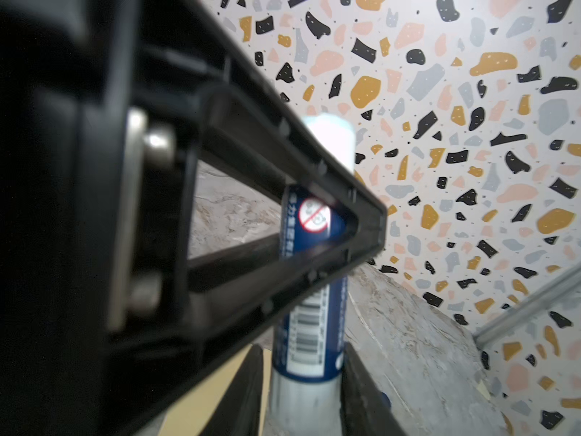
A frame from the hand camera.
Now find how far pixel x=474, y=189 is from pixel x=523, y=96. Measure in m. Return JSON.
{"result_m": 0.184}
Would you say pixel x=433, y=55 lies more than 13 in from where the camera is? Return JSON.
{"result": true}
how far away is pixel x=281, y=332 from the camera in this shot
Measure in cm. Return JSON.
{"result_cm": 7.9}
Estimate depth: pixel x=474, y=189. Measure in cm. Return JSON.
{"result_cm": 53.8}
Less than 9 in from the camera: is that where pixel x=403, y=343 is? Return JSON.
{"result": false}
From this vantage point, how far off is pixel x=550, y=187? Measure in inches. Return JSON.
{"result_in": 19.4}
